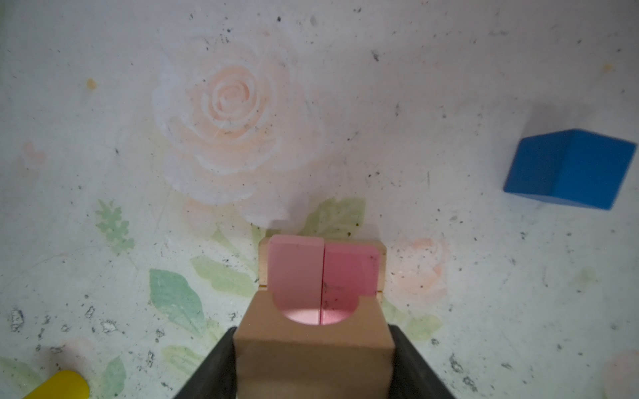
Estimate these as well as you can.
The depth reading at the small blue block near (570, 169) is 10.3 cm.
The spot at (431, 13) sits 12.3 cm from the camera.
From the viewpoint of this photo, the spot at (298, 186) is 14.0 cm away.
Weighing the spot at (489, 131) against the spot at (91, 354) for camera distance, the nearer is the spot at (489, 131).
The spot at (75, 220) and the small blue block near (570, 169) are 28.3 cm apart.
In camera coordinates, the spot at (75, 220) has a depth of 15.0 cm.
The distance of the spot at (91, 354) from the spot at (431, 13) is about 30.6 cm.
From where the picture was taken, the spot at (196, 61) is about 13.2 cm away.
